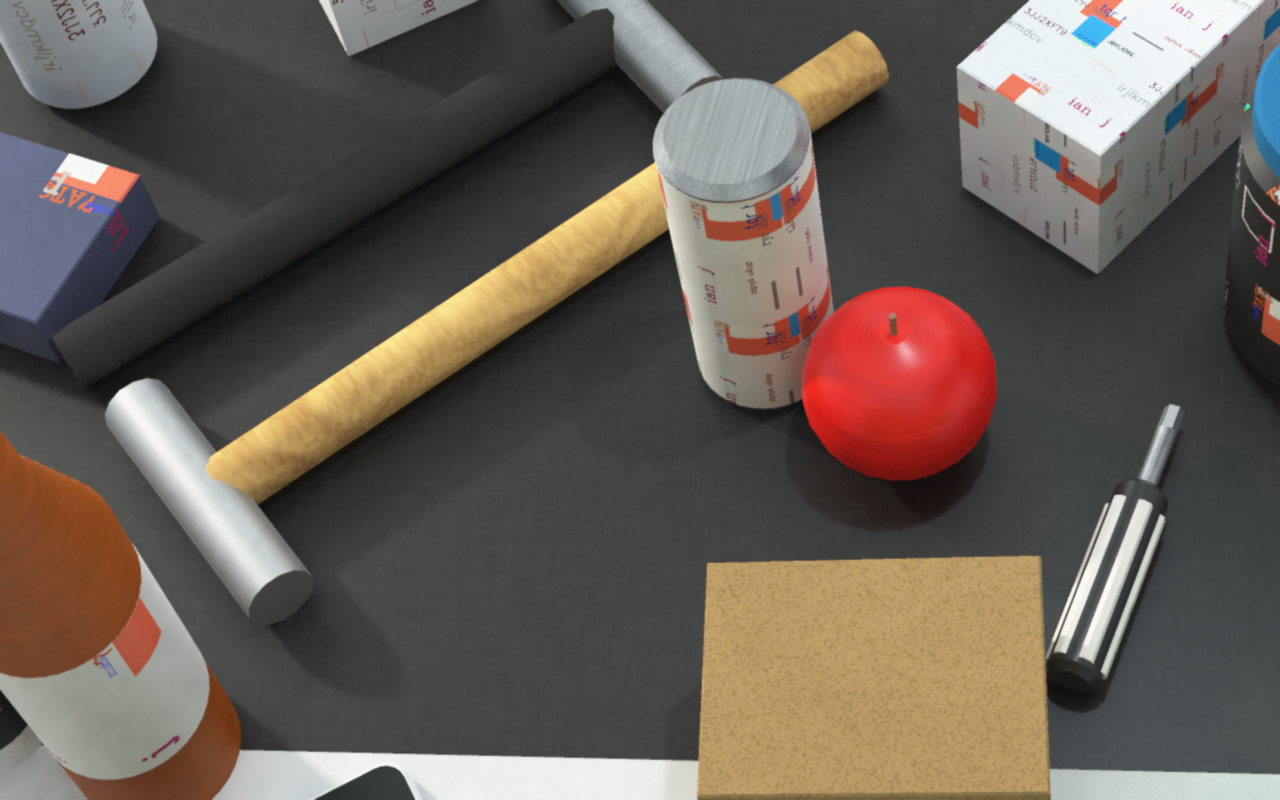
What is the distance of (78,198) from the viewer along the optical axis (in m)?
0.981

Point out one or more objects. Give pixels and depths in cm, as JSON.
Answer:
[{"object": "hammer", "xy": [405, 367], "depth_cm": 91.9}, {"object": "can", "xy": [745, 235], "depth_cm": 82.0}]

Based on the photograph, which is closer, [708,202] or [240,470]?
[708,202]

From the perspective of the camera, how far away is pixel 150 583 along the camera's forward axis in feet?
2.571

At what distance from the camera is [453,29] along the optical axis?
3.420ft

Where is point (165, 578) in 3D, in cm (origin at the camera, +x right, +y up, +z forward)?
(-17.7, -6.6, 91.0)

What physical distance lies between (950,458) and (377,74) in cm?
32.3

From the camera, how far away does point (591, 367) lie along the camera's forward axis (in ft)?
3.069

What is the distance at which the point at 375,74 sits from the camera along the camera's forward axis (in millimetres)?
1034

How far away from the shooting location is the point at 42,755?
2.874 ft

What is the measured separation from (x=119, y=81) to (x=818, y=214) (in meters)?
0.347

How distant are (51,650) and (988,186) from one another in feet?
1.320

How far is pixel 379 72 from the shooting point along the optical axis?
3.395ft

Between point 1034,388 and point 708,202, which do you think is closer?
point 708,202

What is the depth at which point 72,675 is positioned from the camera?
29.98 inches

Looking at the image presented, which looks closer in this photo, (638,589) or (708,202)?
(708,202)

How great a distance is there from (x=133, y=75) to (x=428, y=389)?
219mm

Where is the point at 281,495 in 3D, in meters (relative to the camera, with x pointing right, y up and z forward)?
(-0.135, -0.036, 0.923)
